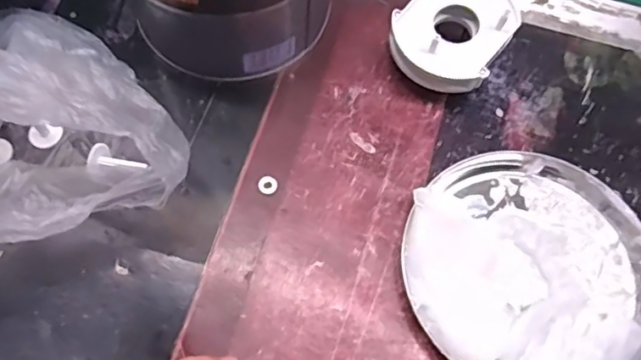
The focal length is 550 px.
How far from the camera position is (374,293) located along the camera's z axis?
0.296 m

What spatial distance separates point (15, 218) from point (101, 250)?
5.0 centimetres

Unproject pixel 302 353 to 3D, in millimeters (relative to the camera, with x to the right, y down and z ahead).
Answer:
(-10, 89, 281)

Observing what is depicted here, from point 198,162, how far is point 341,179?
8.4 centimetres

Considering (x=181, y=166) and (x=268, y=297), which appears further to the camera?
(x=268, y=297)

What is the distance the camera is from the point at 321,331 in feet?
0.938

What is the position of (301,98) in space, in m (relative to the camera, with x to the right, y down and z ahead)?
(-0.013, -0.050, 0.337)

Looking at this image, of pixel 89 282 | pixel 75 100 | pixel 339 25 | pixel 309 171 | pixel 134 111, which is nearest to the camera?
pixel 75 100

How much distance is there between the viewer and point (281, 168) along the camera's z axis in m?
0.318

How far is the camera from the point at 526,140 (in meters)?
0.338

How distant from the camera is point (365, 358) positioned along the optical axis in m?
0.282

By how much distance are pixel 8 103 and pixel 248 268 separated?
14.3cm

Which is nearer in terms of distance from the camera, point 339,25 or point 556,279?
point 556,279

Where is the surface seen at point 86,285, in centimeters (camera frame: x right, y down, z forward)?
(-12.7, 5.8, 28.6)

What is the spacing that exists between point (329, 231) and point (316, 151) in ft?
0.162

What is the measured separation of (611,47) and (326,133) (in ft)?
0.632

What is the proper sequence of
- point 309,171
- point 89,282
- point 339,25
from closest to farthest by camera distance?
1. point 89,282
2. point 309,171
3. point 339,25

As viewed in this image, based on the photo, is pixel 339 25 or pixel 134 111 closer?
pixel 134 111

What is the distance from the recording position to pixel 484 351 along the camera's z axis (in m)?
0.278

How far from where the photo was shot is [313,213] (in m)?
0.311

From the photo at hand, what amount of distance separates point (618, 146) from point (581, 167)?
0.105 feet

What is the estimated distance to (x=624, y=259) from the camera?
0.312 meters

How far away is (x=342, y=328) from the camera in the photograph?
28.7cm
